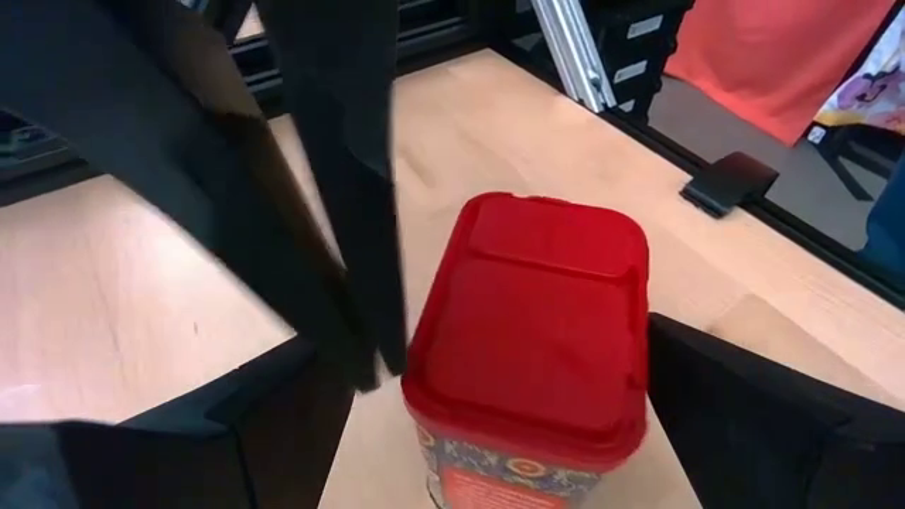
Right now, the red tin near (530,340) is 0.019 m from the gripper tips.
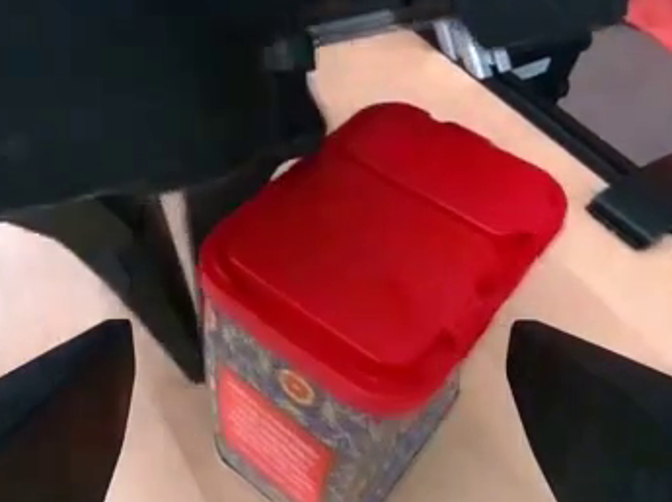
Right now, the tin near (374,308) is 0.017 m from the gripper tips.
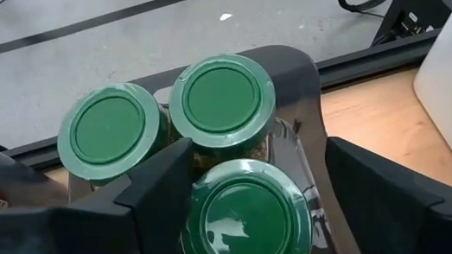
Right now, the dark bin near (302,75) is 0.061 m from the gripper tips.
